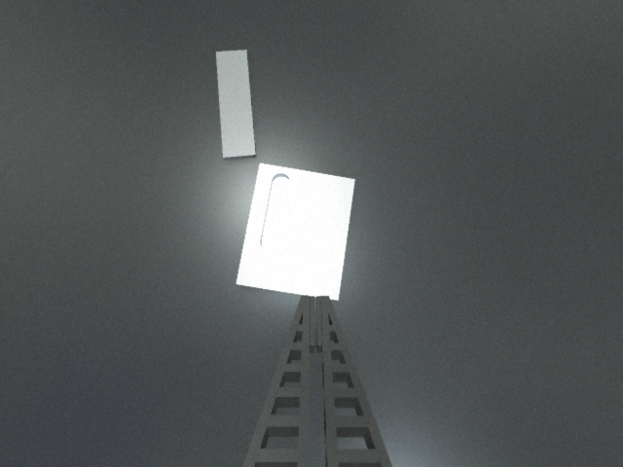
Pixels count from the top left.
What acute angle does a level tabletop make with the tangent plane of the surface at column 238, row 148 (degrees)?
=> approximately 0°
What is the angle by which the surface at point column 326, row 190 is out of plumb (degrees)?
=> approximately 90°
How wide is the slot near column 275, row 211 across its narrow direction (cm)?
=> approximately 1.9 cm
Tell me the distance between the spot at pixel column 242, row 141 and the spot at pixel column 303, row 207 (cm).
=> approximately 9.8 cm
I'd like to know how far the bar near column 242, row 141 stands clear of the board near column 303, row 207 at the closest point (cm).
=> approximately 1.6 cm
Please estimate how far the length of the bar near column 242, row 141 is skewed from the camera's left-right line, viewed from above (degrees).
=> approximately 84°
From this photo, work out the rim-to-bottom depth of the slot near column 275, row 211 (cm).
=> approximately 1.1 cm
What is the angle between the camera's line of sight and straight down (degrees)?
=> approximately 9°
